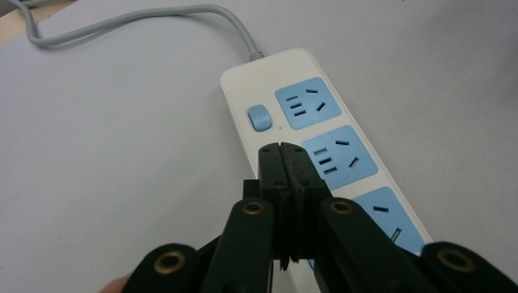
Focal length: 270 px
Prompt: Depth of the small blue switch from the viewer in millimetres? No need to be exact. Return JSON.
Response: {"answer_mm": 169}

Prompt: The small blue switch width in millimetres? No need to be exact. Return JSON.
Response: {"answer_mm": 13}

